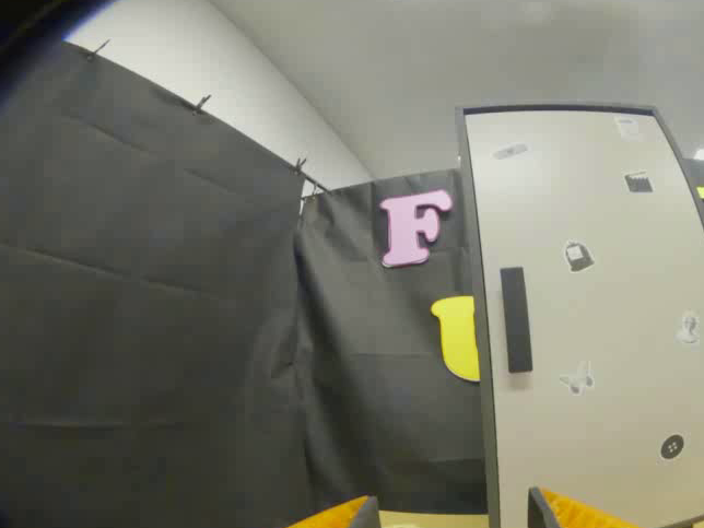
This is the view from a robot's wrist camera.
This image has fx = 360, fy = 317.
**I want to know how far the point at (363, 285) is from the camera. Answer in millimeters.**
about 1206 mm

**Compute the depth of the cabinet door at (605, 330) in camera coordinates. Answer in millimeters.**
about 422 mm

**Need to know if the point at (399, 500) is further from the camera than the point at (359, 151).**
no

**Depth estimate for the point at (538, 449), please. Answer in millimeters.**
about 400 mm

